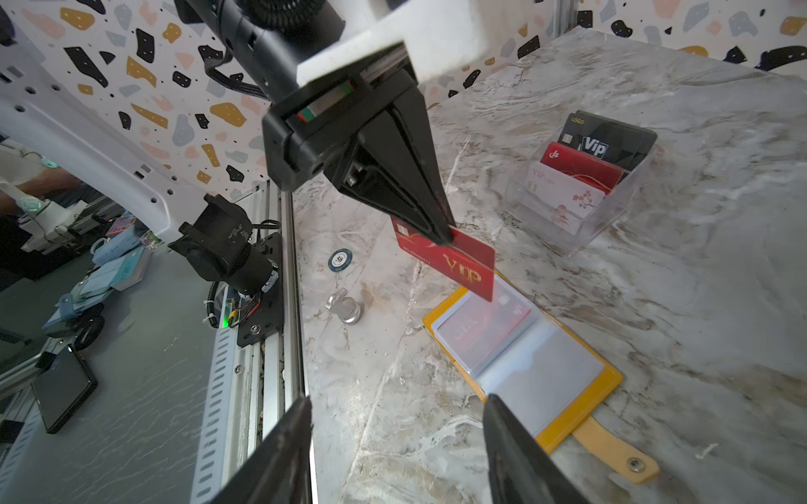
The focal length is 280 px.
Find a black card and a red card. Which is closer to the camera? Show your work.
Black card: pixel (618, 142), depth ≈ 30.6 cm
Red card: pixel (463, 261), depth ≈ 17.9 cm
Comparison: 17.9 < 30.6
Answer: red card
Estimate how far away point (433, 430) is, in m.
0.27
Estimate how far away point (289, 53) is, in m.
0.13
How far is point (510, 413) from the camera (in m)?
0.08
